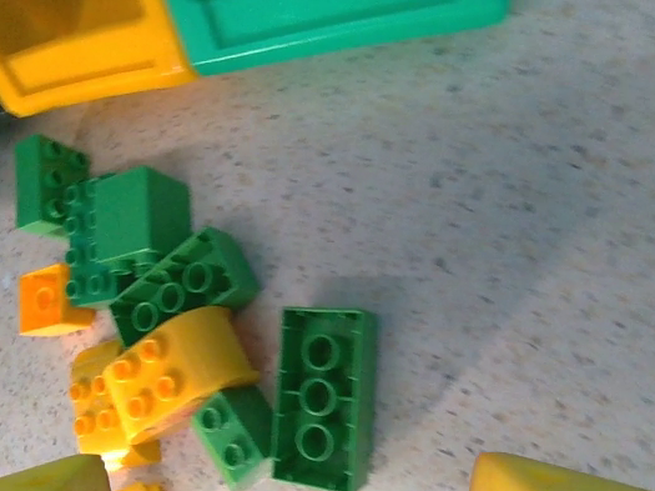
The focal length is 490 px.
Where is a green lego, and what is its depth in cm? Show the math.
Location: (327, 360)
Opposite edges: (319, 487), (328, 309)
Apparent size = √((328 − 319)² + (487 − 309)²) = 178 px
Actual size ≈ 6.4 cm
Distance = focal length × actual size ÷ apparent size = 490 × 6.4 ÷ 178 = 17.6 cm
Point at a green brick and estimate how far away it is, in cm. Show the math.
Location: (50, 166)
Opposite edges: (26, 230), (59, 142)
Apparent size = √((59 − 26)² + (230 − 142)²) = 94 px
Actual size ≈ 4.9 cm
Distance = focal length × actual size ÷ apparent size = 490 × 4.9 ÷ 94 = 25.5 cm
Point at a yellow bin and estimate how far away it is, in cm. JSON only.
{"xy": [48, 49], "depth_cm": 22.6}
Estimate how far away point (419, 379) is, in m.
0.18
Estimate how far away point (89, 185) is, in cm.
23.7
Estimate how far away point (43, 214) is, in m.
0.24
